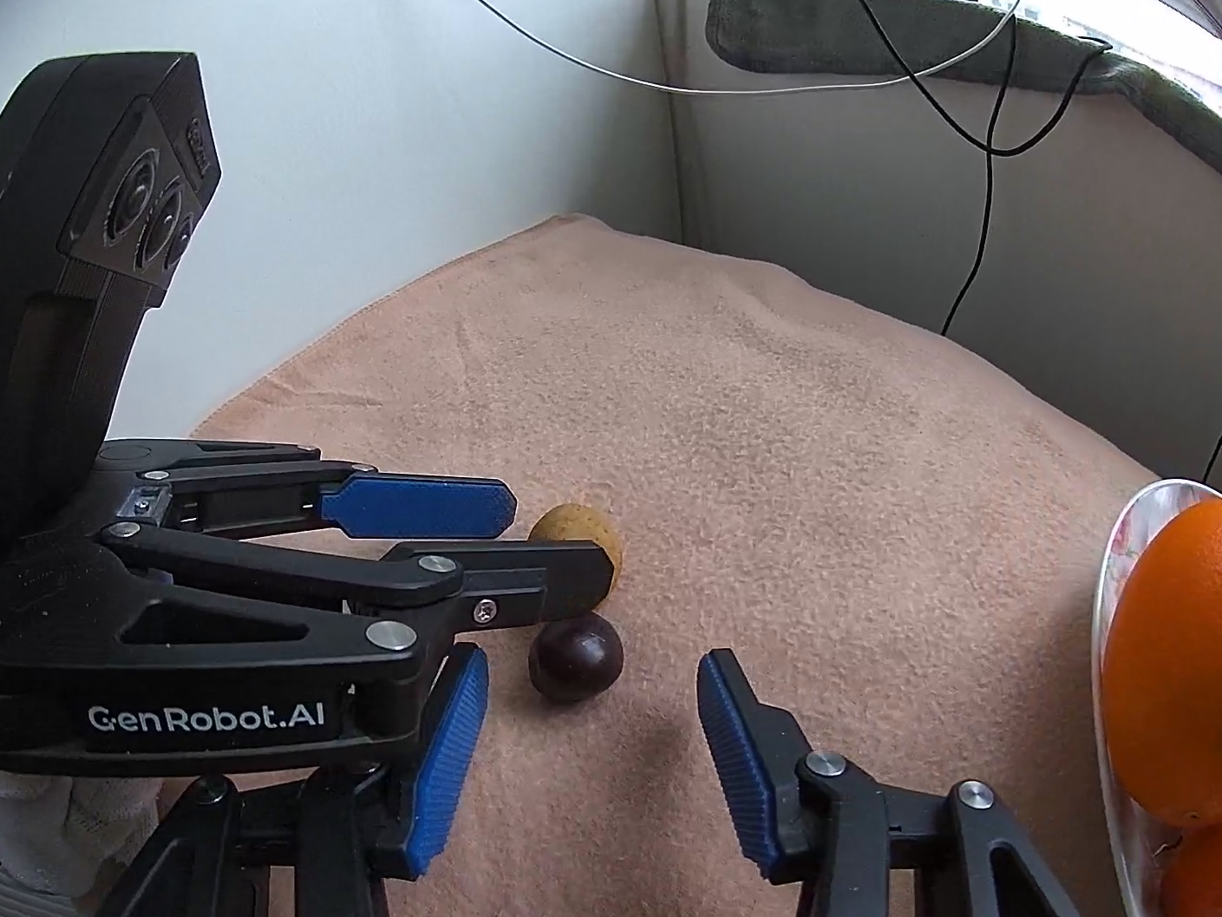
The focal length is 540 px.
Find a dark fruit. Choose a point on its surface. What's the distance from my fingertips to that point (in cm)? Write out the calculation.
Where the fingertips would meet: pixel (591, 671), depth ≈ 12.9 cm
Dark fruit: pixel (576, 655), depth ≈ 12.9 cm
Forward = object depth - fingertip depth = 12.9 - 12.9 = 0.0 cm
Right of the fingertips ≈ -0.4 cm
Down from the fingertips ≈ -0.4 cm
Total distance = √(forward² + right² + down²) = √(0.0² + (-0.4)² + (-0.4)²) = 0.6 cm
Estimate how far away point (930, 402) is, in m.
0.179
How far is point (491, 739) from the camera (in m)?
0.131
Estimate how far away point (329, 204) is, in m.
0.234
